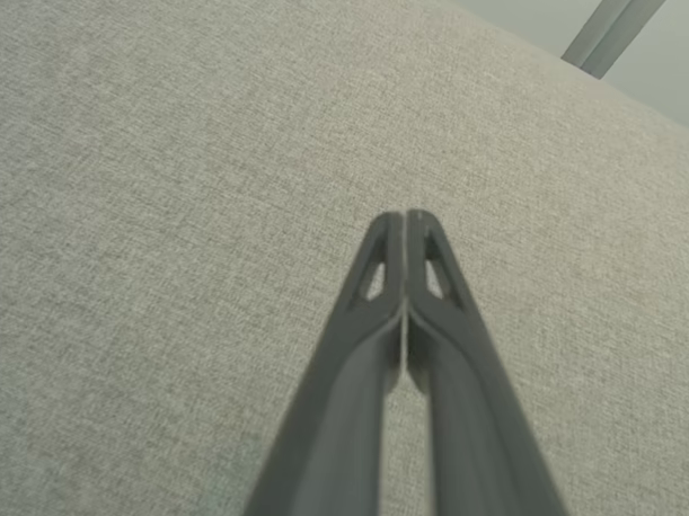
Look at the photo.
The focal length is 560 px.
farther object (point column 146, row 35 | point column 105, row 189) - Point column 146, row 35.
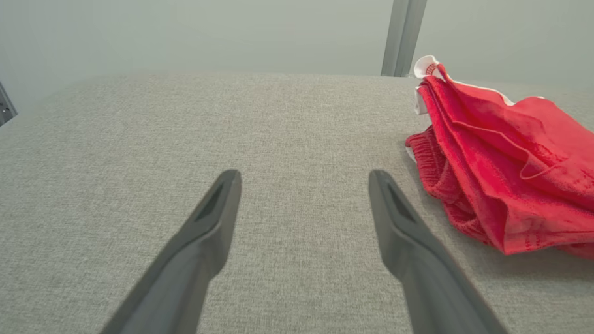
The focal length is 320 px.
farther object (point column 573, row 82 | point column 40, row 294) - Point column 573, row 82.
